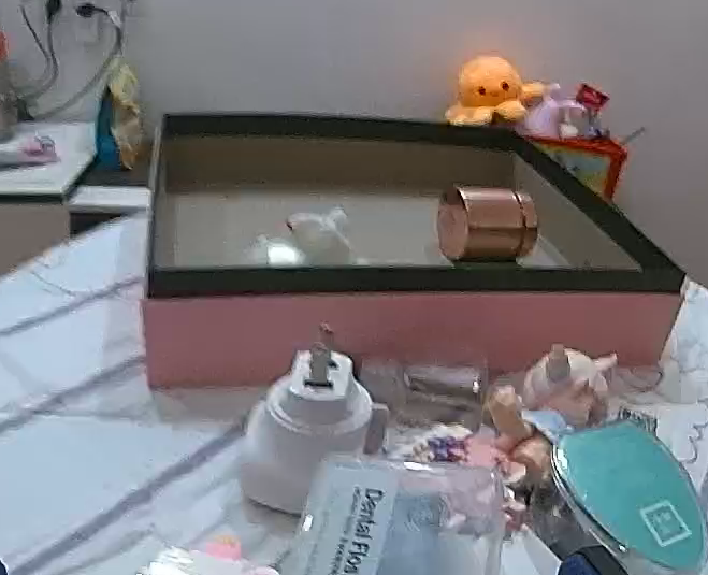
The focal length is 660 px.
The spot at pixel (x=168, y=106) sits 142.4cm from the camera.
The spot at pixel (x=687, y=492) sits 20.5cm from the camera.
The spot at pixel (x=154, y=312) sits 26.6cm from the camera.
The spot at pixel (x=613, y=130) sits 150.7cm from the camera.
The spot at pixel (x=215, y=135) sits 46.2cm from the camera.
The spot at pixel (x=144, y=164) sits 132.1cm from the camera.
